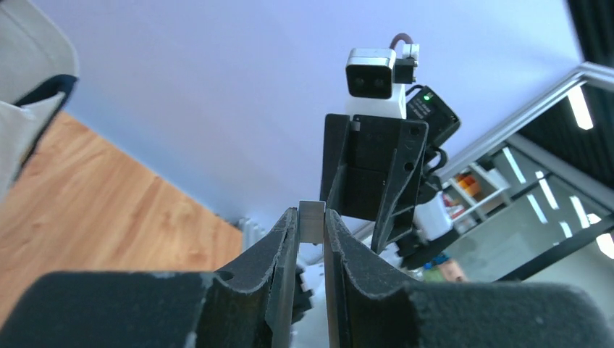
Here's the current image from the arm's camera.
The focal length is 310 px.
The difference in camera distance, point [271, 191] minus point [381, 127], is 57.5 centimetres.
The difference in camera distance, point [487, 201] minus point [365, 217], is 371.3 centimetres.
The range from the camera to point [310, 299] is 57.9 centimetres.
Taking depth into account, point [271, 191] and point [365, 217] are 58.2 centimetres apart.
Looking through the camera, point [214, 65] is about 66.3 centimetres away.
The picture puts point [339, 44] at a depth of 67.7 centimetres.
